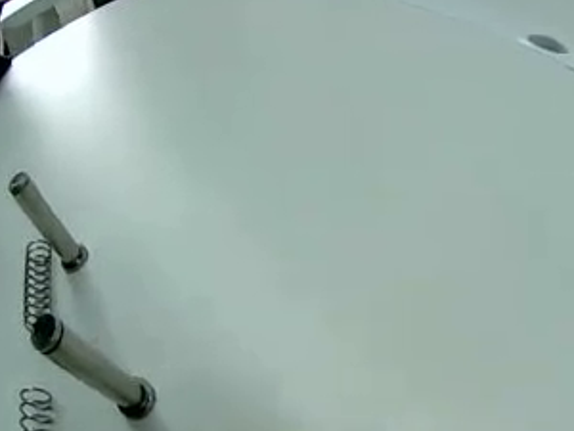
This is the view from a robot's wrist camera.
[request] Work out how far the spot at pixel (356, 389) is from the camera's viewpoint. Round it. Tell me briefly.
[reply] Close to 0.13 metres.
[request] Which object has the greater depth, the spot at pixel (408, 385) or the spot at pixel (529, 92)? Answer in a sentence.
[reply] The spot at pixel (529, 92) lies farther out.
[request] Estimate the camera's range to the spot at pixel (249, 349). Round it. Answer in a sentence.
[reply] It's 0.15 metres away.
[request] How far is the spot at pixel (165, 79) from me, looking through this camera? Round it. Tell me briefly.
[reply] 0.32 metres or so.
